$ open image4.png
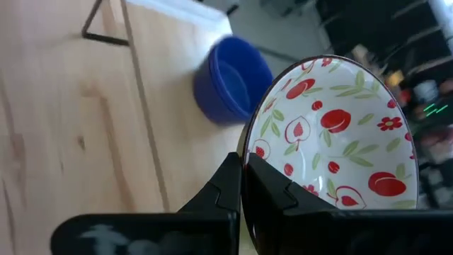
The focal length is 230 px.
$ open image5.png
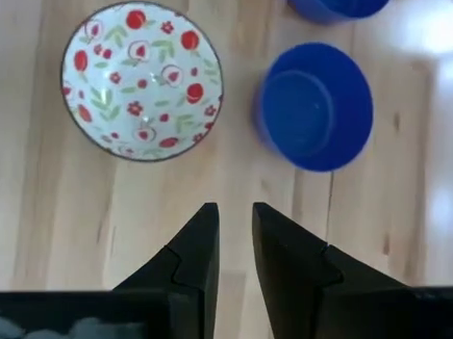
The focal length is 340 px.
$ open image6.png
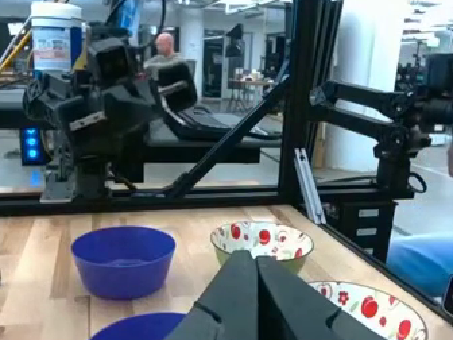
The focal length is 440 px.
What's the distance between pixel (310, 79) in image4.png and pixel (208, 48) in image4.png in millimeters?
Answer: I get 268 mm.
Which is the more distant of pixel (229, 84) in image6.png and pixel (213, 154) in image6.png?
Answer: Pixel (229, 84) in image6.png is the farther one.
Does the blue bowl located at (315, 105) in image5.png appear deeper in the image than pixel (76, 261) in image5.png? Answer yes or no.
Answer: yes
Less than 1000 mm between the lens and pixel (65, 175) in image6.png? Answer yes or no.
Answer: yes
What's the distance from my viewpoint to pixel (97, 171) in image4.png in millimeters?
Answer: The depth is 331 mm.
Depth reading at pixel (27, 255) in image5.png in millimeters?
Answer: Depth: 267 mm.
